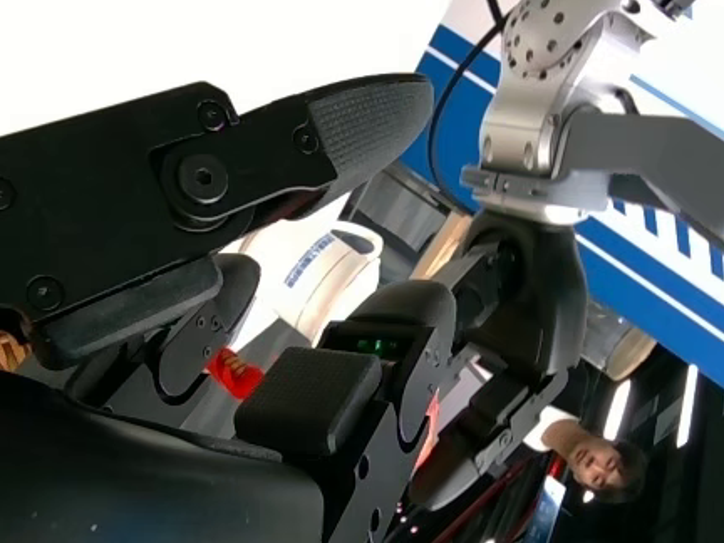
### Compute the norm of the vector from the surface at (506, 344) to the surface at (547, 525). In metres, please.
4.786 m.

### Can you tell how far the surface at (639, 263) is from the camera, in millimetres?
1216 mm.

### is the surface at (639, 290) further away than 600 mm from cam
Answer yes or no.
Yes.

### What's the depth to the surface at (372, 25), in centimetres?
54.9 cm.

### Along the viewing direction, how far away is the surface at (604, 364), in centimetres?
165.4 cm.

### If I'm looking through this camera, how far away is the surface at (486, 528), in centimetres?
485.6 cm.

